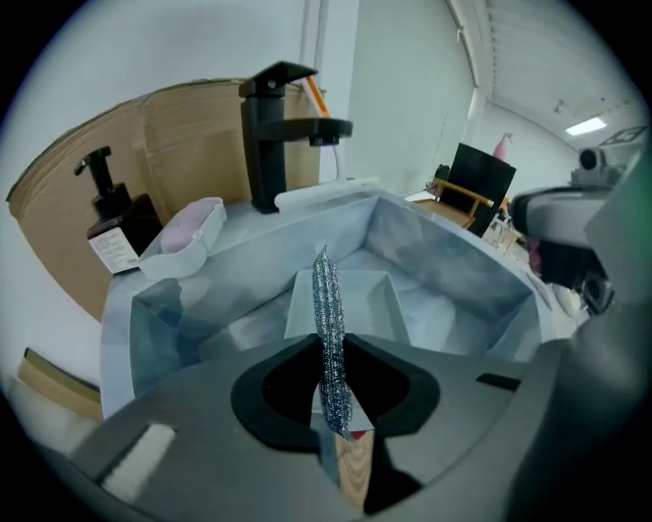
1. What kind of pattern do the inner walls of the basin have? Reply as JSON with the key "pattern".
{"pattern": "cloudy, marble-like grey and white"}
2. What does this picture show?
A gripper holds a sparkly, silvery-blue object over a grey basin with a black tap, with a dark pump bottle and a purple item in a white dish beside it.
3. I want the one farther from the camera, the spot at pixel (431, 275) or the spot at pixel (462, 277). Return JSON.
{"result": "spot at pixel (431, 275)"}
4. Give me the range from the camera to the wiry scrubber at (328, 317). Measure in centimeters. Return JSON.
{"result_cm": 10.3}
5. Looking at this photo, what's the depth of the spot at pixel (306, 274) (centimeters)? Return JSON.
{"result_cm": 25.7}
6. I need to know if the spot at pixel (304, 244) is closer than 40 cm to the camera. Return JSON.
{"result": true}
